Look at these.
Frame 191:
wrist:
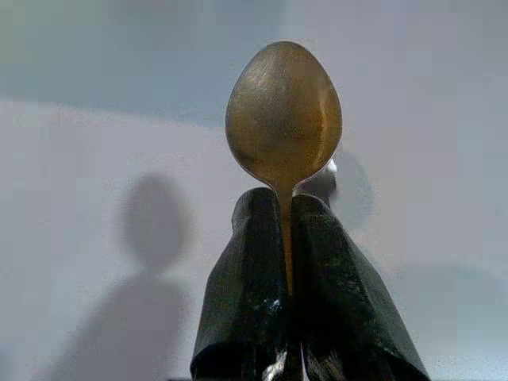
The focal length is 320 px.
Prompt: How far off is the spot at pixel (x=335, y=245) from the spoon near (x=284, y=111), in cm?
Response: 5.9 centimeters

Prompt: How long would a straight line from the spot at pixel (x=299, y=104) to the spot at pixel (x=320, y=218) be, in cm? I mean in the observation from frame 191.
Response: 5.0 centimeters

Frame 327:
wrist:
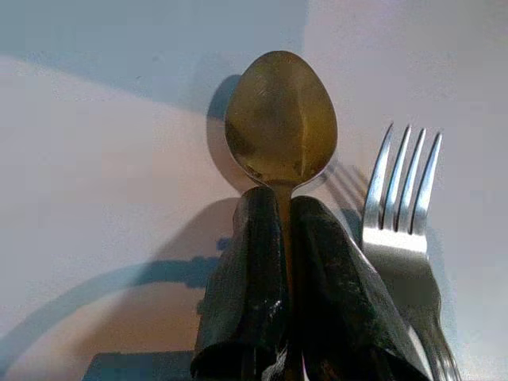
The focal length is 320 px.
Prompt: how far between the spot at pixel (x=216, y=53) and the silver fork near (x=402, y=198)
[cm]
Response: 9.4 centimeters

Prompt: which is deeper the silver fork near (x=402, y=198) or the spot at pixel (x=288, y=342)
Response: the silver fork near (x=402, y=198)

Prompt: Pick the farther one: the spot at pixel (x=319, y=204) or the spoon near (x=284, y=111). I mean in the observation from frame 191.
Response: the spoon near (x=284, y=111)

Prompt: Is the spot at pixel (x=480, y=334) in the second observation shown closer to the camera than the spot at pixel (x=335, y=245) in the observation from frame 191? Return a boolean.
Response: false

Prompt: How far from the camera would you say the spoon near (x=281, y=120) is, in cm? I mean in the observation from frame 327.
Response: 11.3 centimeters

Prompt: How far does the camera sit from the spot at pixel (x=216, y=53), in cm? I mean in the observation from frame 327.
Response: 13.6 centimeters

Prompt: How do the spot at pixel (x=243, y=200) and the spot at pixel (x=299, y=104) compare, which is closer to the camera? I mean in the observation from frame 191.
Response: the spot at pixel (x=243, y=200)

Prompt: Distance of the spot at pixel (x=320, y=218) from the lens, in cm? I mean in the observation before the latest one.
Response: 7.8 centimeters

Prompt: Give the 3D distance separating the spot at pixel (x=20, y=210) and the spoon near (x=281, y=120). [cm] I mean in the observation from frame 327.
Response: 8.8 centimeters

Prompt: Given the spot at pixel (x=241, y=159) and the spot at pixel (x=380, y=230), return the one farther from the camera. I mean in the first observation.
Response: the spot at pixel (x=380, y=230)

